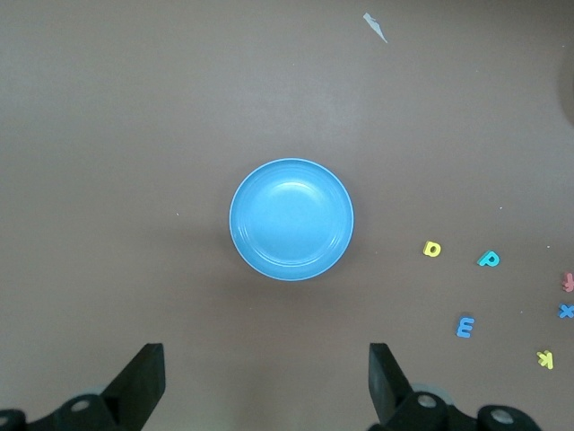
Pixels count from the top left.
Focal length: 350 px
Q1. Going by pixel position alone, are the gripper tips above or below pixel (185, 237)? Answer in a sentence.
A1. In the picture, the gripper tips are below pixel (185, 237).

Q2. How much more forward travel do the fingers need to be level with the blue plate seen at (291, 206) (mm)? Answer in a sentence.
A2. Measured along the approach axis, the fingertips are short of the blue plate seen at (291, 206) by 409 millimetres.

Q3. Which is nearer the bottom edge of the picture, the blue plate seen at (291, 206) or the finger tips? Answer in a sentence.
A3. The finger tips are nearer the bottom of the picture than the blue plate seen at (291, 206).

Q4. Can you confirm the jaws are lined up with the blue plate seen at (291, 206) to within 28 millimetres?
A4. no

